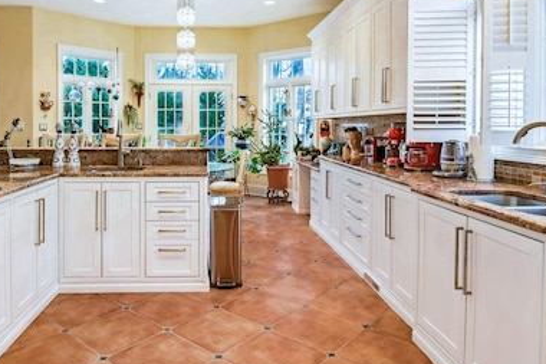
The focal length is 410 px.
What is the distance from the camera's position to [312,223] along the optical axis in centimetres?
509

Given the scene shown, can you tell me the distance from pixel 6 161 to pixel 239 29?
5075 mm

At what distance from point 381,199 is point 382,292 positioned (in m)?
0.67

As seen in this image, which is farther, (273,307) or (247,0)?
(247,0)

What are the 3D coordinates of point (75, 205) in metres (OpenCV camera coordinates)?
(-1.45, 0.17, 2.84)

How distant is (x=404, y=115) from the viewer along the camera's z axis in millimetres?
3978

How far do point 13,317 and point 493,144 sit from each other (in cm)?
300

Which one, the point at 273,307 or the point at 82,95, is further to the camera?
the point at 82,95

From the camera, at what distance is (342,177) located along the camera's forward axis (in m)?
3.97

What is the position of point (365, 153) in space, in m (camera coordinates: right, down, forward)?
(0.92, -0.32, 4.39)

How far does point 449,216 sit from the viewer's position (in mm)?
2179

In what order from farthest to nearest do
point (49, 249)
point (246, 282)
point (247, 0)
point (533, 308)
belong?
1. point (247, 0)
2. point (246, 282)
3. point (49, 249)
4. point (533, 308)

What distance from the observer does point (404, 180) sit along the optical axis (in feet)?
8.91

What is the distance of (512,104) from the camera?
257 centimetres

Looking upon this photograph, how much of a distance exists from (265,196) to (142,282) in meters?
4.29

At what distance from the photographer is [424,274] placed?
8.08ft

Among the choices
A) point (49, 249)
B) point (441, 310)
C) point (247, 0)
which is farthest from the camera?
point (247, 0)

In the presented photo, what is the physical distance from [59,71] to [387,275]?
541cm

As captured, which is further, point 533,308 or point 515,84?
point 515,84

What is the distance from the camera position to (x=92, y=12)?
578 cm

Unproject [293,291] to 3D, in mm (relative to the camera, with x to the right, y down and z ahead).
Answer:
(130, 806, 3244)

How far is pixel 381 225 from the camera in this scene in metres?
3.18

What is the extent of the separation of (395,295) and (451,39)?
5.95 feet
